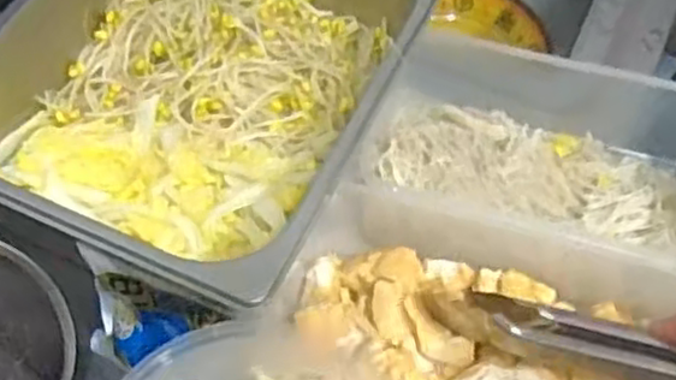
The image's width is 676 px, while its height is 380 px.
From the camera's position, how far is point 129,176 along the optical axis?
581mm

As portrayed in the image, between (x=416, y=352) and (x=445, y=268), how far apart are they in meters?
0.065

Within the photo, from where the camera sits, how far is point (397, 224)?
0.587 metres

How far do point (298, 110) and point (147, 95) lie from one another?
0.113 meters

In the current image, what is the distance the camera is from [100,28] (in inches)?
25.79

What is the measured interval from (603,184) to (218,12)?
0.306 meters

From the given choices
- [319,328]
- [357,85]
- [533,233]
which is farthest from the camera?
[357,85]

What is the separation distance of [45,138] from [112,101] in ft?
0.207

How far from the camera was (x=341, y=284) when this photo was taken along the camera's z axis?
553 mm

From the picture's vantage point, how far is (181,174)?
58.4 cm

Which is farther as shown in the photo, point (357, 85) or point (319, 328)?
point (357, 85)

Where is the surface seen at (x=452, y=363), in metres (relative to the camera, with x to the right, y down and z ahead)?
(0.069, 0.107, 0.525)

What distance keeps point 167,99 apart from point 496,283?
26.3 centimetres

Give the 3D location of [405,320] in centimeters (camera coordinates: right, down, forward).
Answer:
(4.1, 8.2, 52.9)

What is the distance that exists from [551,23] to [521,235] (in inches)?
23.78

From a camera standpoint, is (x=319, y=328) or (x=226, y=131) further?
(x=226, y=131)

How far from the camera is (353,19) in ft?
2.208

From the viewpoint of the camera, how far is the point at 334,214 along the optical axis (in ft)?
1.924

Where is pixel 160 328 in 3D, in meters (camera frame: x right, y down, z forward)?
(-0.121, 0.095, 0.564)

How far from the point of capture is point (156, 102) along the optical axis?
2.002 ft

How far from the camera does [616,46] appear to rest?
2.484ft

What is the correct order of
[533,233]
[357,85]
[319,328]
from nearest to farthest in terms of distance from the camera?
[319,328] < [533,233] < [357,85]
